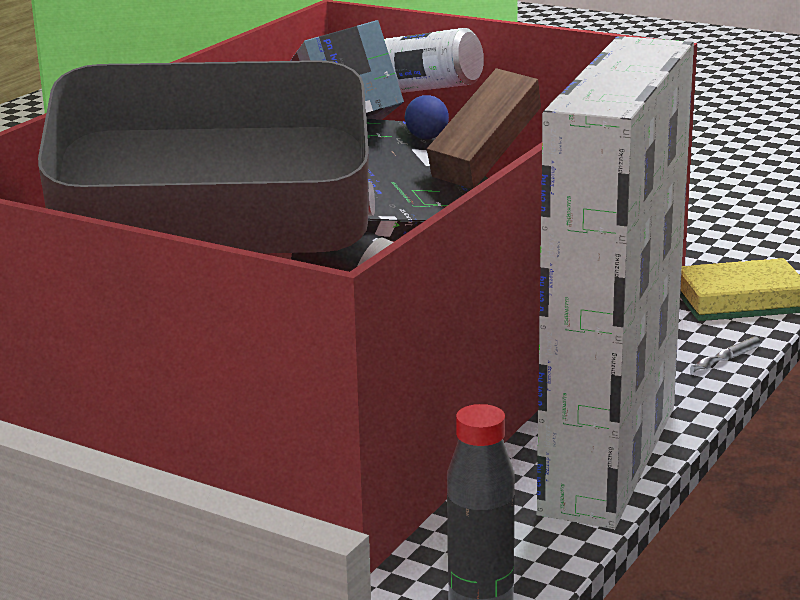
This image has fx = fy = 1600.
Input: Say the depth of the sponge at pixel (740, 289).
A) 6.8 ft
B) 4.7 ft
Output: B
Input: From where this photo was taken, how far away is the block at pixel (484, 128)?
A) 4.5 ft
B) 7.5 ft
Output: A
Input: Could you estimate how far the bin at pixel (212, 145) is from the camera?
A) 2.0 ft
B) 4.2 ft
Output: B
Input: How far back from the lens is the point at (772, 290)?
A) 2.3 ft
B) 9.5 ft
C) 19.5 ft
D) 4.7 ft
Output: D
